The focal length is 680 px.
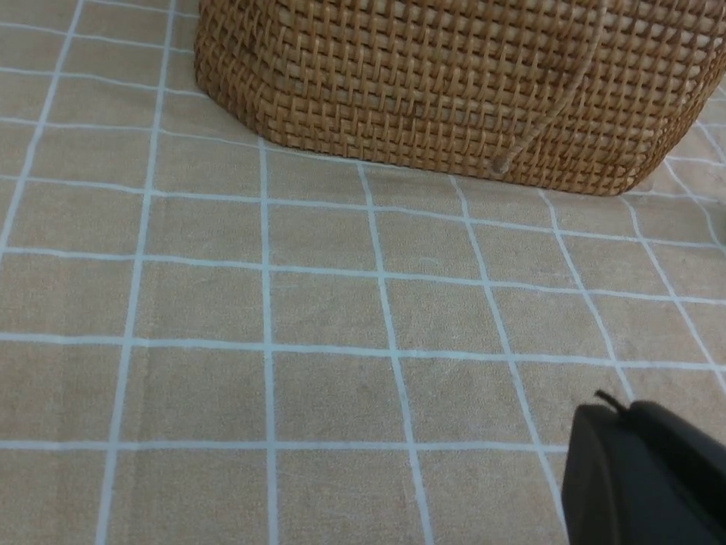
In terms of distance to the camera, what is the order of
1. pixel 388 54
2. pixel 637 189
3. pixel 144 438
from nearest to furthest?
pixel 144 438, pixel 388 54, pixel 637 189

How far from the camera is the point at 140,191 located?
11.84 inches

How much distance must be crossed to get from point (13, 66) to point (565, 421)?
30.6 cm

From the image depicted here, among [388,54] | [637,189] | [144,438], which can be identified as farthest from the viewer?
[637,189]

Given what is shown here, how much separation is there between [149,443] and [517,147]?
213 mm

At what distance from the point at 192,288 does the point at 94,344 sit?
0.147 ft

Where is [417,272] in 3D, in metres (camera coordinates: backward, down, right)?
(-0.311, 0.000, 0.025)

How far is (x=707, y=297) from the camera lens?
0.347m

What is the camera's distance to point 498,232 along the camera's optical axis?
340 millimetres

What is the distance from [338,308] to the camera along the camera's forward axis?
0.282m

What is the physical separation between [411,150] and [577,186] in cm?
9.3

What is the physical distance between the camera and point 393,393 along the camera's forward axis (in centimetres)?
25.7

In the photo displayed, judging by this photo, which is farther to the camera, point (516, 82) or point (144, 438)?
point (516, 82)

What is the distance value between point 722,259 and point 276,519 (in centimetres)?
28.6

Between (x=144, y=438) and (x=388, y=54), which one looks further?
(x=388, y=54)

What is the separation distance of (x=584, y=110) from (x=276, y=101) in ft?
0.468

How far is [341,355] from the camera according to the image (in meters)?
0.264

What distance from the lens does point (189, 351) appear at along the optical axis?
0.246 metres

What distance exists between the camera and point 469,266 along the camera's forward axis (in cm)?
32.2

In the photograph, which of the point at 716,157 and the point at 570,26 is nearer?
the point at 570,26

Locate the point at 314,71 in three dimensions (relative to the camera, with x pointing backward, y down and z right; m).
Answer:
(-0.299, -0.088, -0.021)

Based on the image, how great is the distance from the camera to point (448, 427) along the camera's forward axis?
25.3cm

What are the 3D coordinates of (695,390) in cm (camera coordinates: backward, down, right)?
(-30.0, 5.2, 14.4)
